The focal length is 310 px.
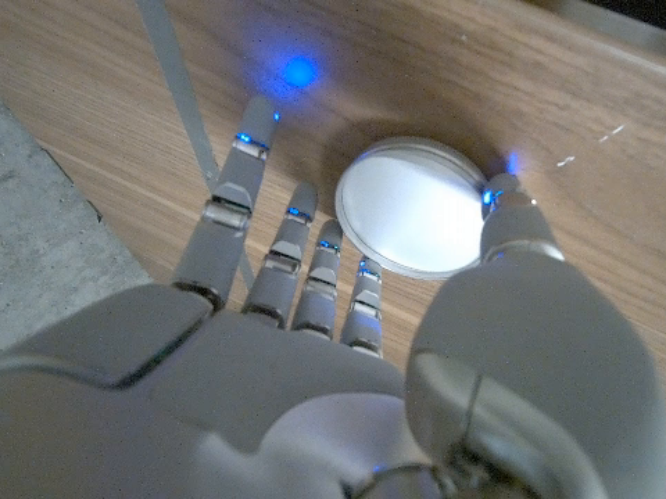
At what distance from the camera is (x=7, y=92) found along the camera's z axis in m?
0.340

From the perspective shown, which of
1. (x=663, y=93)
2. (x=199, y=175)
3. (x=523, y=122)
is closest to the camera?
(x=663, y=93)

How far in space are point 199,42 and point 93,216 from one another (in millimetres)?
344

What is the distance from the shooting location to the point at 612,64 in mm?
92

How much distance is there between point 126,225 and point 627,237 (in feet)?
1.864

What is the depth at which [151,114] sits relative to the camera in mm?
251

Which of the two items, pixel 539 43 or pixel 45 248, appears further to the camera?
pixel 45 248

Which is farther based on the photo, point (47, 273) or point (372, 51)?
point (47, 273)

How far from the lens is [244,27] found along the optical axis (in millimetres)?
156

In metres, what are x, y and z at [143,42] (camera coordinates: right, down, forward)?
(-0.109, -0.112, 0.199)

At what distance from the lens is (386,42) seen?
0.415 ft

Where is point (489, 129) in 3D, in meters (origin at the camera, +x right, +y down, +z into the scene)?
(0.069, -0.049, 0.128)

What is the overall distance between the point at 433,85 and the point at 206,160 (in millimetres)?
196

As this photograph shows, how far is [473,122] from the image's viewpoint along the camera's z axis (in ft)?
0.427

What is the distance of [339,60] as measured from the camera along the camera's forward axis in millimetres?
142

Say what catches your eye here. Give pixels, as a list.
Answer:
- jar lid [415,205]

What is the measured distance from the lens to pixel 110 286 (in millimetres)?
483

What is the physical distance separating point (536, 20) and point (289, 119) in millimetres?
128
